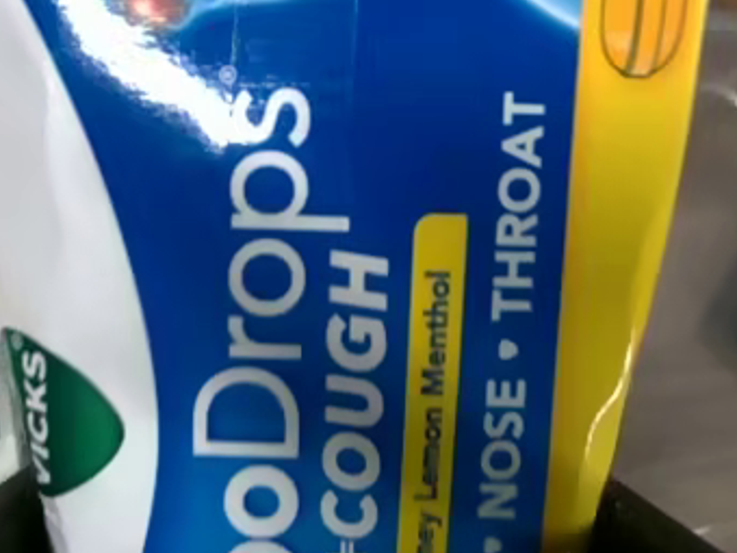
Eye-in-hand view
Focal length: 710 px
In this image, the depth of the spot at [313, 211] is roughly 3 inches.
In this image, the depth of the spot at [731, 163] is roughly 12 inches.
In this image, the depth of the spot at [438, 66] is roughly 3 inches.
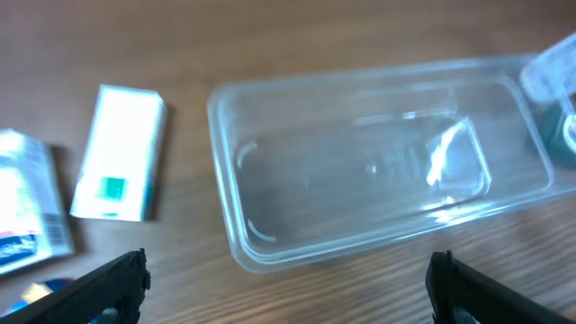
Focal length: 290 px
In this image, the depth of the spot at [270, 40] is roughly 14 inches.
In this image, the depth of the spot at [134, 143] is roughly 10 inches.
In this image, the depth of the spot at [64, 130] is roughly 11 inches.
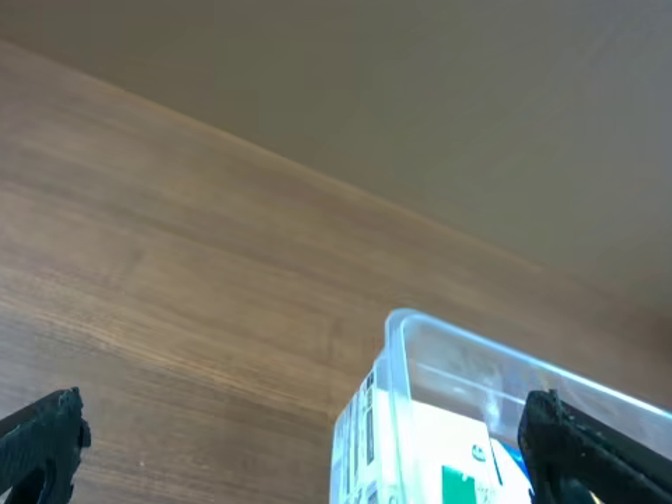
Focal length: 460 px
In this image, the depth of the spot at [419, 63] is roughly 21 inches.
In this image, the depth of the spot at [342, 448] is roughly 10 inches.
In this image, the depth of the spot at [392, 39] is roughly 20 inches.
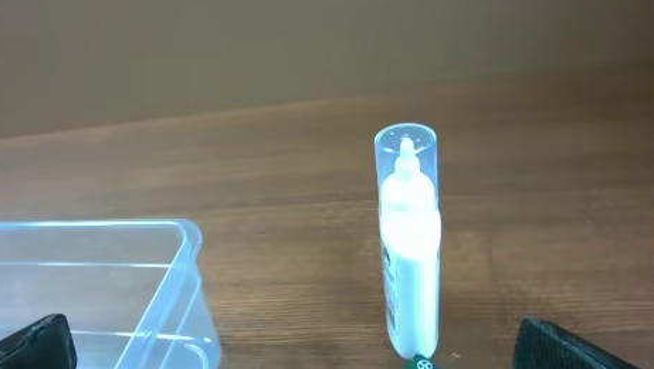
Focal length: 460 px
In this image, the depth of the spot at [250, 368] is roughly 11 inches.
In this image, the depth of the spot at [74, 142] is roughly 24 inches.
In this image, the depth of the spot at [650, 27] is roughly 21 inches.
